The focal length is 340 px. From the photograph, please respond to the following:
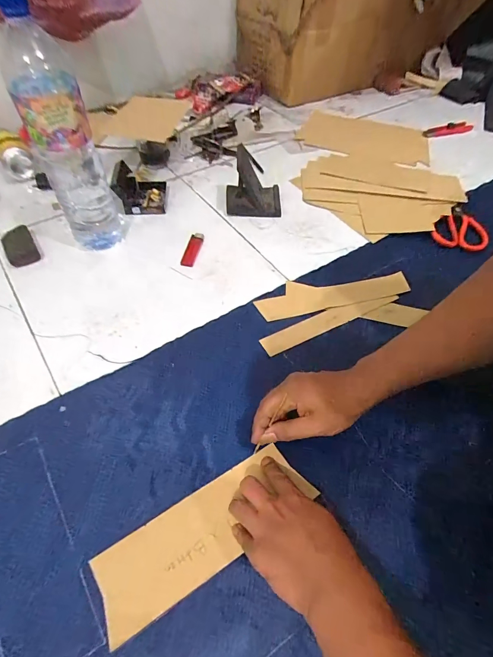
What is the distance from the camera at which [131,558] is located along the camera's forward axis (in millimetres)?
326

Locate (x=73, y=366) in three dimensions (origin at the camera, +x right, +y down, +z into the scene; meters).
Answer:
(-0.246, 0.056, 0.469)

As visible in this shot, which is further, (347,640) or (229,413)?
(229,413)

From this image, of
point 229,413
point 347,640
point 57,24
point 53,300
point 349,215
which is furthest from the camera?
point 57,24

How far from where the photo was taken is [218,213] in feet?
2.357

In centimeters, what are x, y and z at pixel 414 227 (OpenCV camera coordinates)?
(32.6, -19.2, 68.8)

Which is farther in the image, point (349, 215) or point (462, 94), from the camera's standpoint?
point (462, 94)

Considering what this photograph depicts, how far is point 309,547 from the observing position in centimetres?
26.4

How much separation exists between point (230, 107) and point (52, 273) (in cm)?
71.3

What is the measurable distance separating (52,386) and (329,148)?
83.5cm

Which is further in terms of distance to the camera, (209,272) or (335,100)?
(335,100)

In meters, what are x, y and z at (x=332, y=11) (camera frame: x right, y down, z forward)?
(0.212, -0.778, 0.923)

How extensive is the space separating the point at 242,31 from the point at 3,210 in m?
0.938

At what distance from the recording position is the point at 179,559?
0.329 meters

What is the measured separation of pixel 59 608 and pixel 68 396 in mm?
238

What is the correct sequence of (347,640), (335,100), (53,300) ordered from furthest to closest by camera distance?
1. (335,100)
2. (53,300)
3. (347,640)

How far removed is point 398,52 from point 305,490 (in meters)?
1.340

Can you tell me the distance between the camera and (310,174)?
0.811 meters

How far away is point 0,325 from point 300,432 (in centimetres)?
47.4

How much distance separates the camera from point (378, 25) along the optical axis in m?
1.022

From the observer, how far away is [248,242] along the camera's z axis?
66.3 cm

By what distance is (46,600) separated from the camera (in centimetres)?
30.0

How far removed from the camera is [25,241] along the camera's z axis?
0.624m
